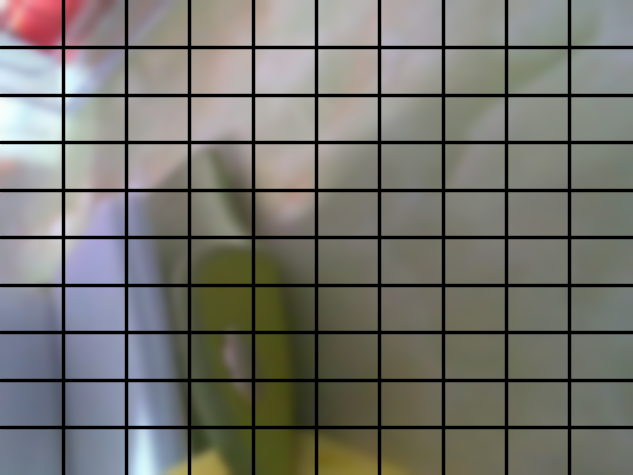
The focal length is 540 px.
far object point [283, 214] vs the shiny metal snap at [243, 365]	point [283, 214]
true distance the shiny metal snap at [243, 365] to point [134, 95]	104 mm
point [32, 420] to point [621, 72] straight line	125 mm
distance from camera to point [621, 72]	69 mm
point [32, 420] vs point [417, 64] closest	point [417, 64]
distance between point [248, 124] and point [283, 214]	22 mm
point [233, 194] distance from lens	116 mm
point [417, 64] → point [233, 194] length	48 mm
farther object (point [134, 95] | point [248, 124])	point [134, 95]
